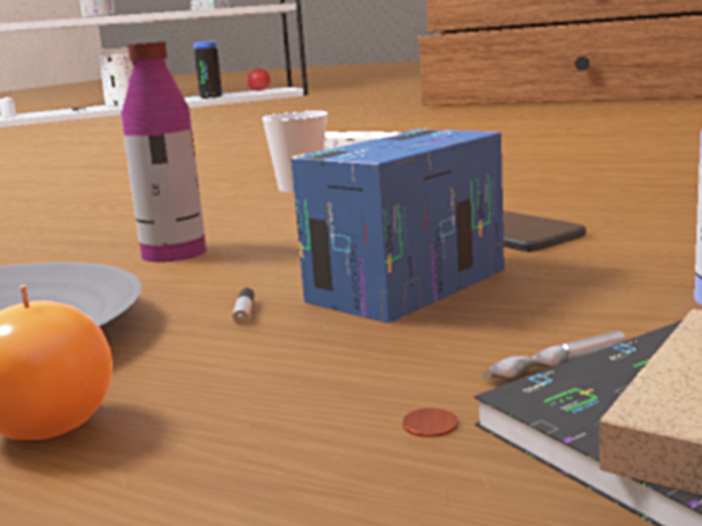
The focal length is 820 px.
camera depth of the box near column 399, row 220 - 19 in
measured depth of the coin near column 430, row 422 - 14 in
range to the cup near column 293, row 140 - 35 in
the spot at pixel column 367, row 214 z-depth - 19 in
